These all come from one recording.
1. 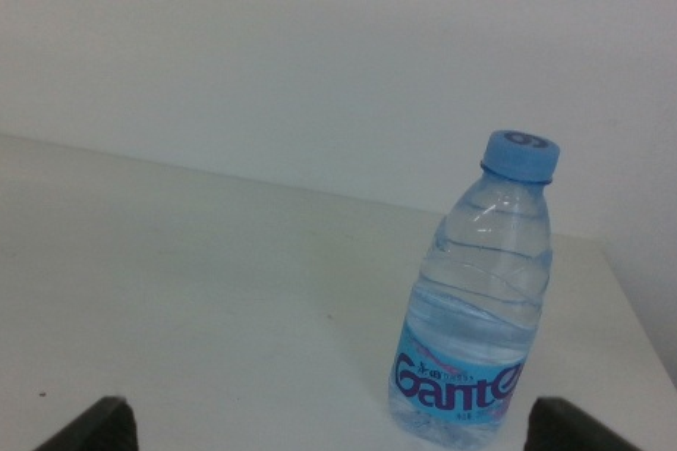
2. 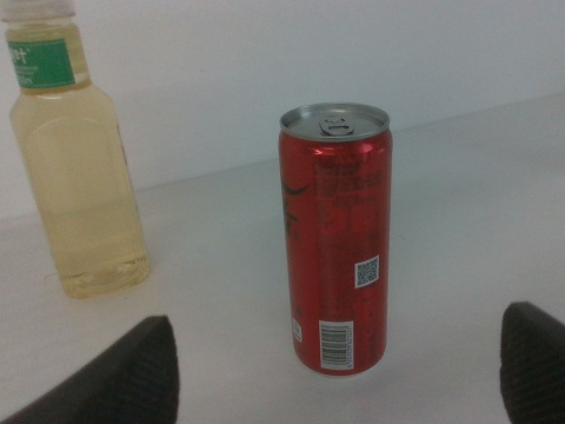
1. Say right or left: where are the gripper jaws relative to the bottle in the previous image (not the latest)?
left
